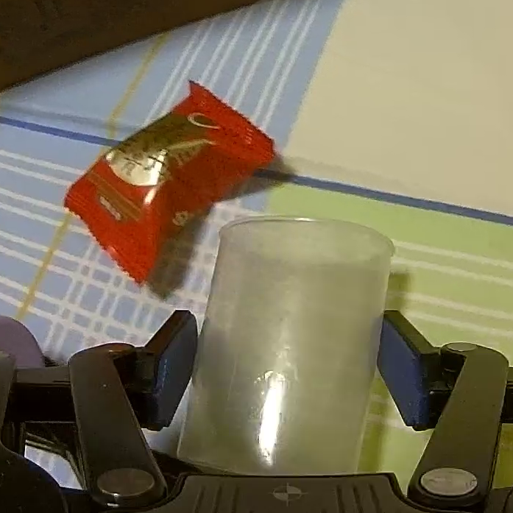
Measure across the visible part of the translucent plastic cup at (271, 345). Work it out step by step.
Real size: about 4.3 cm
Endpoints: (201, 332), (376, 365)
Size in the image = sqrt((376 - 201)^2 + (365 - 332)^2) = 178 px
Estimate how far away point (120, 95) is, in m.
0.232
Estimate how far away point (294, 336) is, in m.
0.120
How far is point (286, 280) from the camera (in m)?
0.126
